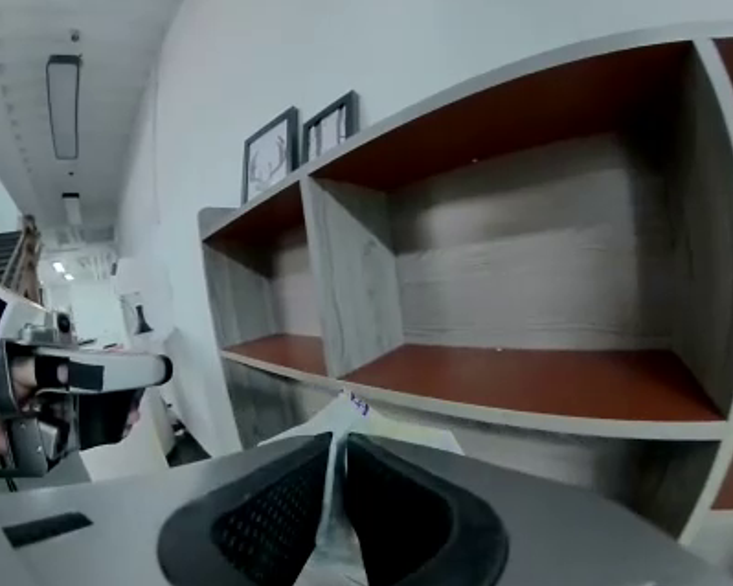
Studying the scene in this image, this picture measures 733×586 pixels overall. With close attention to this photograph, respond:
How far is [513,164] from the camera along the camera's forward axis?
0.255 meters

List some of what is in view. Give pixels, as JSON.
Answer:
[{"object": "wrapper", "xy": [335, 474]}]

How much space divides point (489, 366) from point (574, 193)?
18.1 centimetres

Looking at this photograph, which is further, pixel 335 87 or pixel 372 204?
pixel 335 87

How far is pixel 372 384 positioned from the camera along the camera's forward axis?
9.55 inches

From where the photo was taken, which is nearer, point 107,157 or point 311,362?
point 311,362

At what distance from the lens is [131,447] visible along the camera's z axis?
68.4 centimetres

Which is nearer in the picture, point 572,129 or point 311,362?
point 572,129

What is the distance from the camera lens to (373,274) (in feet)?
1.057

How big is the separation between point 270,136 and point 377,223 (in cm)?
31.3

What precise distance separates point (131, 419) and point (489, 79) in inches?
15.00

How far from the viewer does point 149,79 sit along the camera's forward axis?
4.213ft

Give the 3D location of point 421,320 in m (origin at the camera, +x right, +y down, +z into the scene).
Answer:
(0.070, 0.034, 0.347)

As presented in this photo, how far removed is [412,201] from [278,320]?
0.366 metres

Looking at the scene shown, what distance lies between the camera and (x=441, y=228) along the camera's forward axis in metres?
0.316

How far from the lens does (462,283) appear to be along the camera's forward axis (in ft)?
1.016

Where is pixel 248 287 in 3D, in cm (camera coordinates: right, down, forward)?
(-23.2, -1.2, 51.9)

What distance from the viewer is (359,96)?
1.162 ft
